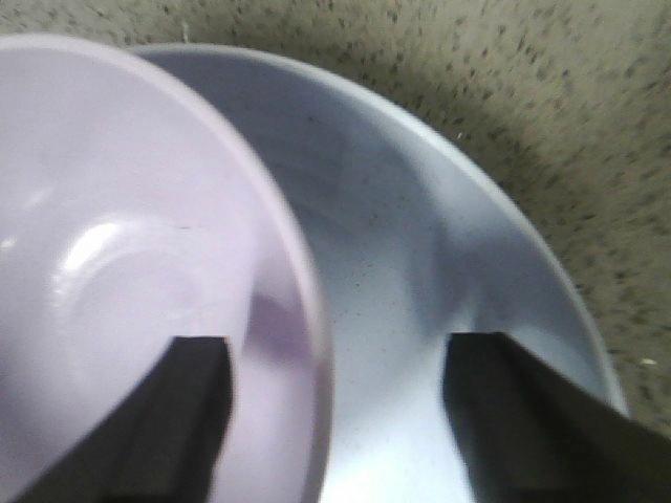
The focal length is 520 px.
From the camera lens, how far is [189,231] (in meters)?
0.151

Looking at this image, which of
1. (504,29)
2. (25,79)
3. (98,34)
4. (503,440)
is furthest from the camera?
(98,34)

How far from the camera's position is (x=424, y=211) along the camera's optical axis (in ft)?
0.452

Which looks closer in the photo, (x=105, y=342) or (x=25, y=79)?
(x=25, y=79)

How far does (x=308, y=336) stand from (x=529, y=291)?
6.1cm

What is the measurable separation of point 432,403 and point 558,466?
0.250 ft

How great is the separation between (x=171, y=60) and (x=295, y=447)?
0.369ft

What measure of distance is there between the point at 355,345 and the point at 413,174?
5.2cm

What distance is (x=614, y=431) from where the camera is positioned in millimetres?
74

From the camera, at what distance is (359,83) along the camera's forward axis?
15.9 cm

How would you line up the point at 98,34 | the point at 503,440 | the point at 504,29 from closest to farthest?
the point at 503,440 < the point at 504,29 < the point at 98,34

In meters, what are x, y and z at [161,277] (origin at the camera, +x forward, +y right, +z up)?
(0.155, -0.051, -0.012)

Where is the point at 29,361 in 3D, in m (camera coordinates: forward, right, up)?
(0.155, -0.090, -0.037)

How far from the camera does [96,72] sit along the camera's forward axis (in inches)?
4.45

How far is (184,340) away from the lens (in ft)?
0.353

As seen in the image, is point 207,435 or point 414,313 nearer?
point 207,435

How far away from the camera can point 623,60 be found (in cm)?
13.3

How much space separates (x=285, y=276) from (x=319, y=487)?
41 millimetres

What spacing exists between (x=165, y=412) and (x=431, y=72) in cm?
11.7

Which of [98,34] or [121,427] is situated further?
[98,34]

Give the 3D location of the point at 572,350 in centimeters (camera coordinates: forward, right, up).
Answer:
(12.4, 5.6, -2.7)

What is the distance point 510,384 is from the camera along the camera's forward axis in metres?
0.089

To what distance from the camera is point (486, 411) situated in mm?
84
